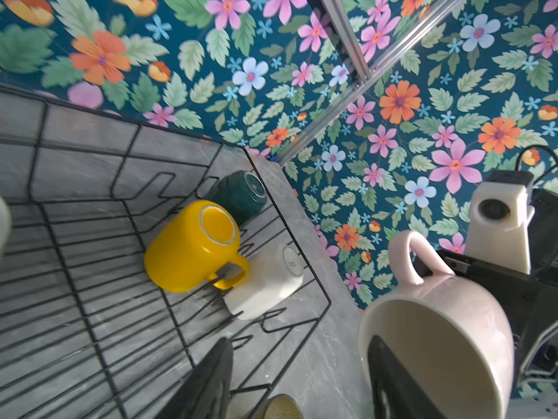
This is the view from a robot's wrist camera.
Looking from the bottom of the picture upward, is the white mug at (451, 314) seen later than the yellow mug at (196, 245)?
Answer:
no
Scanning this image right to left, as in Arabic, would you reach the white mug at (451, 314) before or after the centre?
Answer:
before
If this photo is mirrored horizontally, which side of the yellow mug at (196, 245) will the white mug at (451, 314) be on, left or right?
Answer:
left
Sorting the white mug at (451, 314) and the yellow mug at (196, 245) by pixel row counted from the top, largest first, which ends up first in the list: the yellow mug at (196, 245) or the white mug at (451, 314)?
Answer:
the white mug
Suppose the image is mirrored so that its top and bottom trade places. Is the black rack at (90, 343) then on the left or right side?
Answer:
left
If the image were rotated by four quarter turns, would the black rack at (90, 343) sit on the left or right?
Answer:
left
